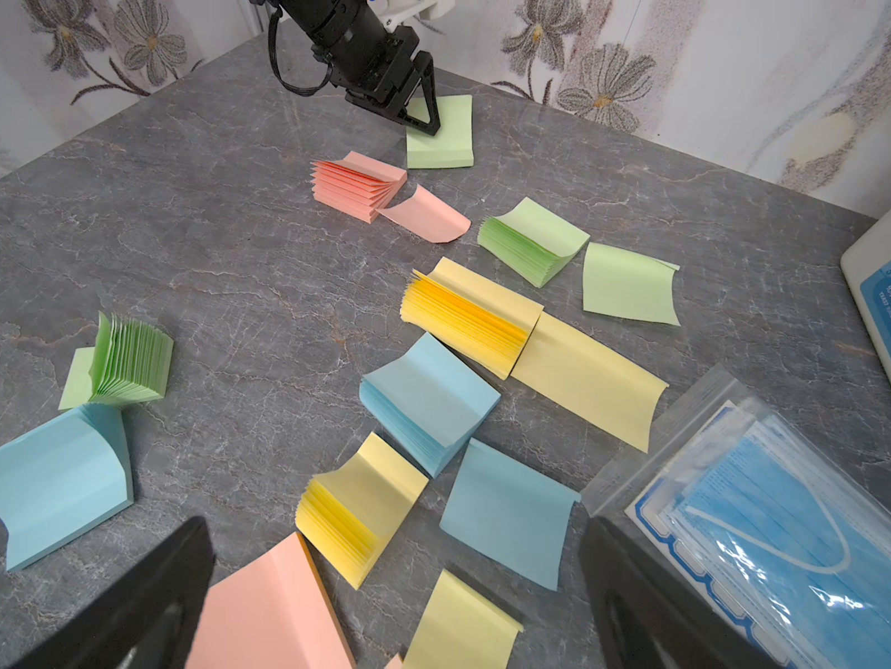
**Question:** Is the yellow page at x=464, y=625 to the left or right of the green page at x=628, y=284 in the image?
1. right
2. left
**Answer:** 2

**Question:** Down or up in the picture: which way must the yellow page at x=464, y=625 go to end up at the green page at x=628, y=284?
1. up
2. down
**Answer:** 1

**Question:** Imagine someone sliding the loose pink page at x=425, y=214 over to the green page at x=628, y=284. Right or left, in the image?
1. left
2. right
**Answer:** 2

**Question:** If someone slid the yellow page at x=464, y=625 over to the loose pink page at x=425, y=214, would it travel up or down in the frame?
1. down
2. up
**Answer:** 2

